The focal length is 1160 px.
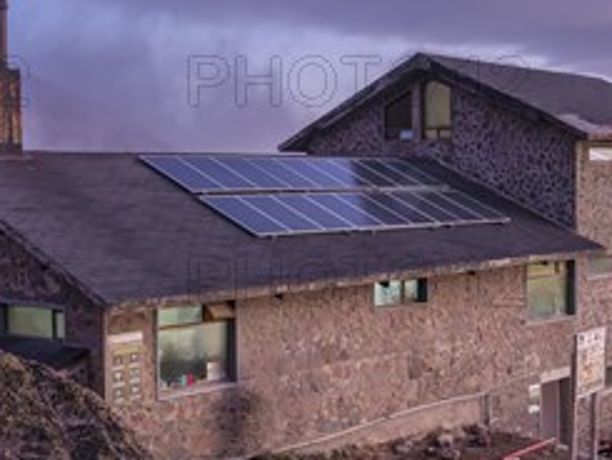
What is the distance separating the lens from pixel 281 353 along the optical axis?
18067 mm

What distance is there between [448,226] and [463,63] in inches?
235

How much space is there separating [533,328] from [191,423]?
30.5ft

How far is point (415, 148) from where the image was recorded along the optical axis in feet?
92.3

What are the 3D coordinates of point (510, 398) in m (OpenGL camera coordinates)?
(4.07, -3.36, -22.92)

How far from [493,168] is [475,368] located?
6.22 m

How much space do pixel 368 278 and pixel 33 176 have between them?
218 inches

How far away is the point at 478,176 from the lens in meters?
26.9

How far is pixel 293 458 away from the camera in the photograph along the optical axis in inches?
699

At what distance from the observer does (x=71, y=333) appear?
1606cm

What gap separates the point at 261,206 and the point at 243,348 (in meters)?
3.91

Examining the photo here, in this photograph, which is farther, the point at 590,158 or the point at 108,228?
the point at 590,158

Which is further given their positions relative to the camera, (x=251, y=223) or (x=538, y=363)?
(x=538, y=363)

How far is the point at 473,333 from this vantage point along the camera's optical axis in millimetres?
21895

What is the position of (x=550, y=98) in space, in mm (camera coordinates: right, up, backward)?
(5724, 3071, -26807)

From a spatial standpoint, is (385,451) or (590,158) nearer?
(385,451)

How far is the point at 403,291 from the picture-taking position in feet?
66.9

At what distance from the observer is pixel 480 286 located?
22.0 meters

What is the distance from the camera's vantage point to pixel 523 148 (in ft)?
85.0

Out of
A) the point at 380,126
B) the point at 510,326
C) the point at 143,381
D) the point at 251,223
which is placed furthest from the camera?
the point at 380,126

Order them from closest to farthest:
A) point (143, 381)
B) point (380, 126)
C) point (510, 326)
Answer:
point (143, 381) < point (510, 326) < point (380, 126)

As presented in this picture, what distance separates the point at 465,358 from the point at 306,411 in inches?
174

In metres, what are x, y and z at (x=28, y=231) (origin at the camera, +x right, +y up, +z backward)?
(-3.74, -0.01, -16.33)
